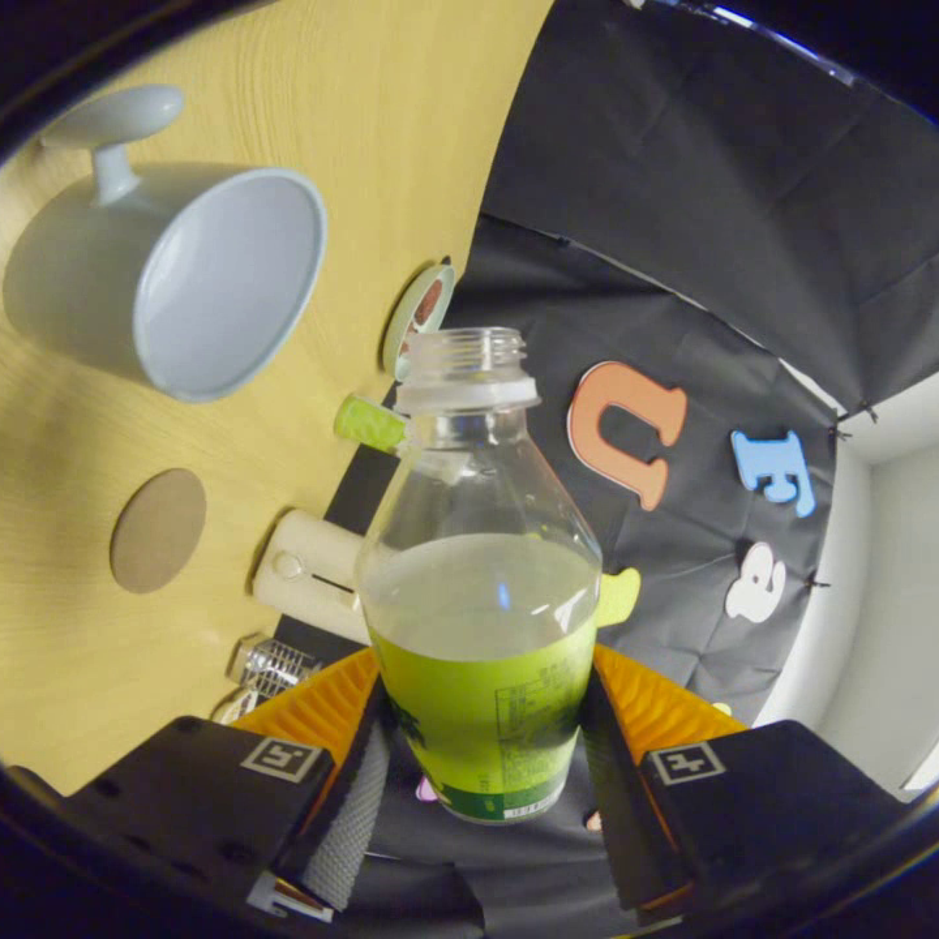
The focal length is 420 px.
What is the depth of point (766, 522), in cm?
96.3
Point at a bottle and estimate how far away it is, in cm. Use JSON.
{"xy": [480, 549], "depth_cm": 9.4}
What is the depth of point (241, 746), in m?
0.063
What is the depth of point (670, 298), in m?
0.910
